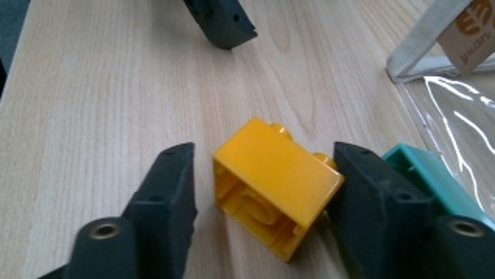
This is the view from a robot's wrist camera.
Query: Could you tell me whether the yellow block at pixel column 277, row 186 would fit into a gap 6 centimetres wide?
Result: Yes
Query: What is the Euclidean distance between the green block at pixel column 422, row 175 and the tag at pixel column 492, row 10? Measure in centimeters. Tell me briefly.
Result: About 6.1 centimetres, straight-line.
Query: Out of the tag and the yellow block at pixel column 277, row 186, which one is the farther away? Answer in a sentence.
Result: The tag is the more distant one.
